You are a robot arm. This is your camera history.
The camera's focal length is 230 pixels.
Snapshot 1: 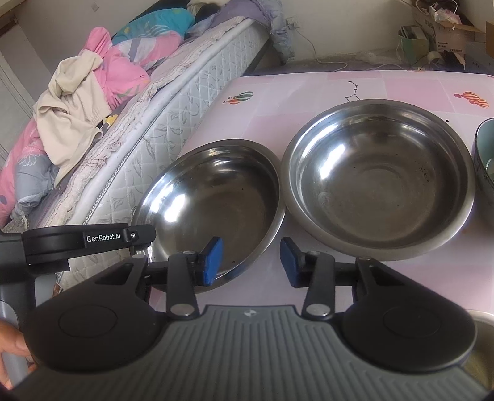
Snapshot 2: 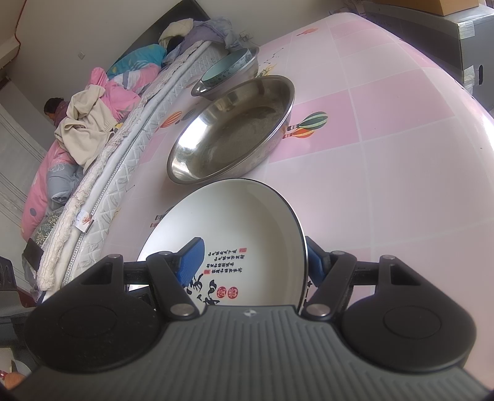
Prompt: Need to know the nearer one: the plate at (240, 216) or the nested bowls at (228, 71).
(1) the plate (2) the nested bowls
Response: (1)

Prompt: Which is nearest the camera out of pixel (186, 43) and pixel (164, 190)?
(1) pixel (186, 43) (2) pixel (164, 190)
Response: (2)

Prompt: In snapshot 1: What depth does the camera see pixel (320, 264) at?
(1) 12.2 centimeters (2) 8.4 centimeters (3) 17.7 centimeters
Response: (2)

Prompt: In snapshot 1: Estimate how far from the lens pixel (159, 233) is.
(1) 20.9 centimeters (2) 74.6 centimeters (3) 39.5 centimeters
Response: (1)

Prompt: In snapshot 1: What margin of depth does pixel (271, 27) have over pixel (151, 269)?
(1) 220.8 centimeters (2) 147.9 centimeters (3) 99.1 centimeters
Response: (3)

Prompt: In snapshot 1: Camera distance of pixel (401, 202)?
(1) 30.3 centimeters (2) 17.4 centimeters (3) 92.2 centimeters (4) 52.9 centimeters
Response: (2)

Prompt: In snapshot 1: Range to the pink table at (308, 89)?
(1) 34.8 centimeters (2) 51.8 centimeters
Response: (1)

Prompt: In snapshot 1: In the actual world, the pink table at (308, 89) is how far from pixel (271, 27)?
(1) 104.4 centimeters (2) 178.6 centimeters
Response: (1)

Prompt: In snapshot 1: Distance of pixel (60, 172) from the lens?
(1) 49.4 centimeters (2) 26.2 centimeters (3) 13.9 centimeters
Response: (1)

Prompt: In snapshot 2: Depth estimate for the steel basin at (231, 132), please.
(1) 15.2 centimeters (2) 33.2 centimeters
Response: (2)

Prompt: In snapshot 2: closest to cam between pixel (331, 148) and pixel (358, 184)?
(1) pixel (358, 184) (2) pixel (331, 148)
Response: (1)

